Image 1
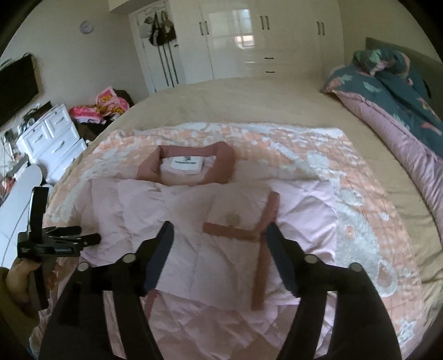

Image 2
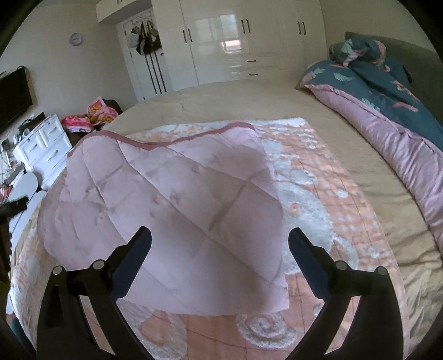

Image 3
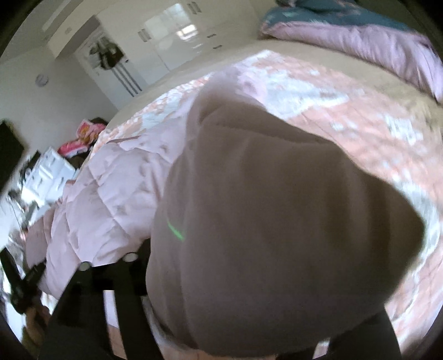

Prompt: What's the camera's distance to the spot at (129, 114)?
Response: approximately 0.834 m

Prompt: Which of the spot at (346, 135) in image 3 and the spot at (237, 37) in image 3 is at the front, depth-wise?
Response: the spot at (346, 135) in image 3

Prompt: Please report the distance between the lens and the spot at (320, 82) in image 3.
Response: approximately 0.252 m

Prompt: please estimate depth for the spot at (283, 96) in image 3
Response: approximately 0.264 m

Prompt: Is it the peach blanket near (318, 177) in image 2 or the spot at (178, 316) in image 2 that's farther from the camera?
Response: the peach blanket near (318, 177) in image 2

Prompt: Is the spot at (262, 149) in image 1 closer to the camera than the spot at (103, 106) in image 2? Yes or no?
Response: yes

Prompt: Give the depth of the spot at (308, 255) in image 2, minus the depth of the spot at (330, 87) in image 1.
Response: -0.641 m

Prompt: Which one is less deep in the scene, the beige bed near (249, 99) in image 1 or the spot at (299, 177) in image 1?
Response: the spot at (299, 177) in image 1

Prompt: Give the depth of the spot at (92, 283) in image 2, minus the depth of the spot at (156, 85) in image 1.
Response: -2.699 m

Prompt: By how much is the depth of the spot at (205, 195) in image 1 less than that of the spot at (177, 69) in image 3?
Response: 0.984 m

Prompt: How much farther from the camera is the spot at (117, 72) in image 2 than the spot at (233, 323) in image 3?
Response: 2.097 m

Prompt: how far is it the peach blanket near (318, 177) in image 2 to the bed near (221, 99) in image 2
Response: approximately 0.718 m

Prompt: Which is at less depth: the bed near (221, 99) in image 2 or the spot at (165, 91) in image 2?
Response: the bed near (221, 99) in image 2

